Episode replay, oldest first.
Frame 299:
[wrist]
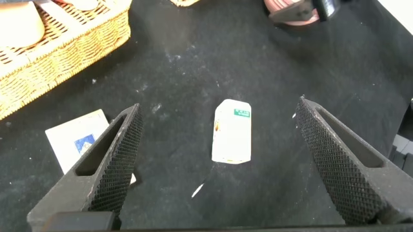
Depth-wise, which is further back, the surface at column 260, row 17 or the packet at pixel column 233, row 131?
The surface at column 260, row 17
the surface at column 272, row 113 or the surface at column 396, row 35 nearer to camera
The surface at column 272, row 113
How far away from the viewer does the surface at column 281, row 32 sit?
~41.7cm
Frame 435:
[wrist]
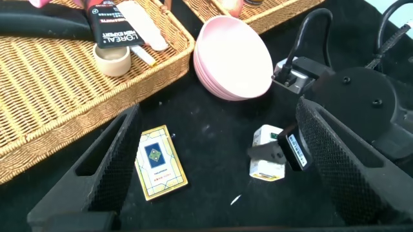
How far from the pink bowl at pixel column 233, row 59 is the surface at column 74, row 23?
~27.9cm
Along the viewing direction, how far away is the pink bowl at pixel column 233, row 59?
~37.2cm
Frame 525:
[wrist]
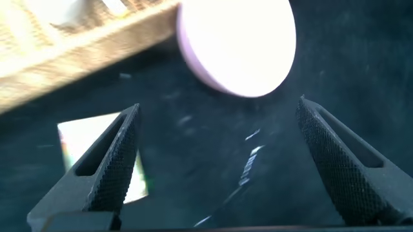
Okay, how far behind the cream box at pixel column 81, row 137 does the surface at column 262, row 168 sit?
~6.4cm
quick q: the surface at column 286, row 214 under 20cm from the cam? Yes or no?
No
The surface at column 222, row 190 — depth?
~26.2cm
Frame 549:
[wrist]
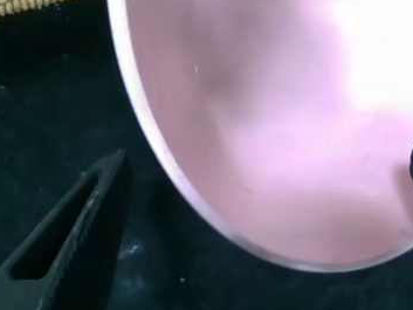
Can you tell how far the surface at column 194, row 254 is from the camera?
~16.5cm
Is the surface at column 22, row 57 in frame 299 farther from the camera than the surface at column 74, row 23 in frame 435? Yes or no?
No
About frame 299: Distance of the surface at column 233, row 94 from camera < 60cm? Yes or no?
Yes
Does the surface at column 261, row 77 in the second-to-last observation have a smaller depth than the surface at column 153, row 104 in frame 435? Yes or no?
Yes
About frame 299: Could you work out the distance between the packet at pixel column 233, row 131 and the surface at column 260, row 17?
~26.9cm
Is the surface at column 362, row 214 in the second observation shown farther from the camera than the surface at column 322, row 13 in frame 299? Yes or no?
No
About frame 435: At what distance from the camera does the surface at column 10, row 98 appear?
~31.1cm
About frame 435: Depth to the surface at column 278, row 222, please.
~31.5cm
